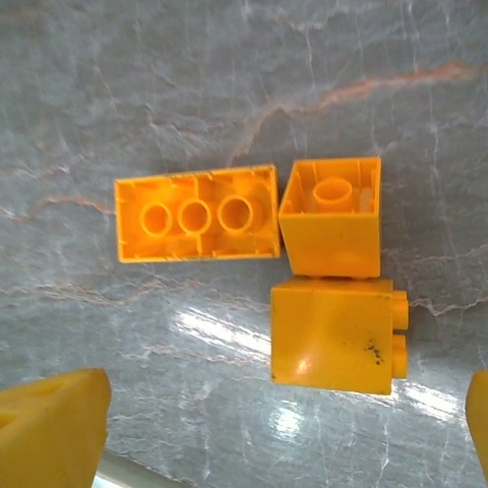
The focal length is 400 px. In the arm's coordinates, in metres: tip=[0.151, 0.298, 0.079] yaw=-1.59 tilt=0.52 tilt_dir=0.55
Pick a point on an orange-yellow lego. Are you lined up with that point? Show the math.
Orange-yellow lego: at (336, 341)
Where the gripper would land: (320, 350)
Offset right in the picture ≈ 0.005 m
Offset up in the picture ≈ 0.003 m
Picture right, in the arm's axes = (cos(yaw), sin(yaw)) = (cos(-1.59), sin(-1.59)) = (-0.019, -1.000)
Picture up, in the arm's axes = (-sin(yaw), cos(yaw)) = (1.000, -0.019)
Move = offset right × picture right + offset up × picture up = 0.005 × (-0.019, -1.000) + 0.003 × (1.000, -0.019) = (0.003, -0.005) m
New position = tip + move = (0.151, 0.298) + (0.003, -0.005) = (0.154, 0.293) m
Distance to move = √(0.003² + (-0.005)²) = 0.006 m
Lined up (within 0.02 m)? 0.006 < 0.02, so yes
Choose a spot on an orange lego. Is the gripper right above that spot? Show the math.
Orange lego: at (216, 214)
Where the gripper would land: (320, 350)
Offset right in the picture ≈ -0.040 m
Offset up in the picture ≈ 0.043 m
Picture right, in the arm's axes = (cos(yaw), sin(yaw)) = (cos(-1.59), sin(-1.59)) = (-0.019, -1.000)
Picture up, in the arm's axes = (-sin(yaw), cos(yaw)) = (1.000, -0.019)
Move = offset right × picture right + offset up × picture up = -0.040 × (-0.019, -1.000) + 0.043 × (1.000, -0.019) = (0.044, 0.039) m
New position = tip + move = (0.151, 0.298) + (0.044, 0.039) = (0.195, 0.337) m
Distance to move = √(0.044² + 0.039²) = 0.059 m
Lined up (within 0.02 m)? 0.059 ≥ 0.02, so no
